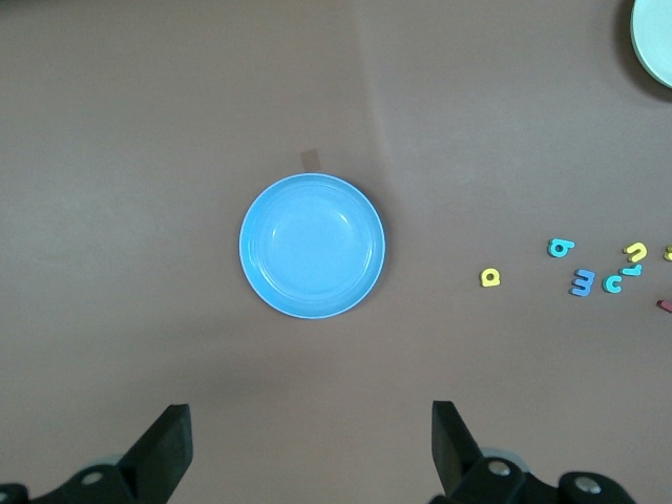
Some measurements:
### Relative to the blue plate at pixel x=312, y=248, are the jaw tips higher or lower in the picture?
lower

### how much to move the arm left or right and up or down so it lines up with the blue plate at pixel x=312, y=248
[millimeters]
left: 28 millimetres and up: 38 millimetres

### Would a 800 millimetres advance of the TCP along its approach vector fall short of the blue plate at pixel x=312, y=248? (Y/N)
N

